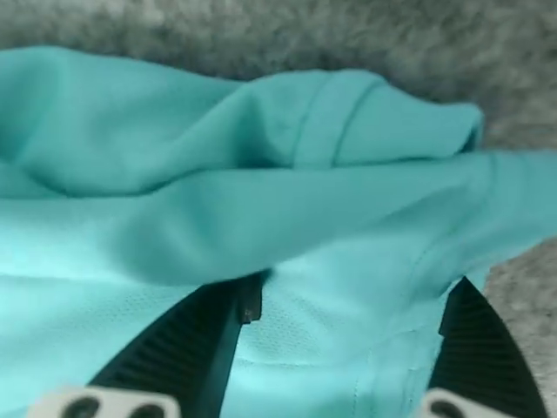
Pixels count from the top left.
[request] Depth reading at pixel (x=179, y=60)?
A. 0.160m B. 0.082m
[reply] B
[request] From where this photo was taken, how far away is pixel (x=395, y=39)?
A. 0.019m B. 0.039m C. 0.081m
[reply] C
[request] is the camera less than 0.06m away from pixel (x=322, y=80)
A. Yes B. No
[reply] B
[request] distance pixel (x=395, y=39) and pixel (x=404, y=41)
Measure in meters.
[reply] 0.002m
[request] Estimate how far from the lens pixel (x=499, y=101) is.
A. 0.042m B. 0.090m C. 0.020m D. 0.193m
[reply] B
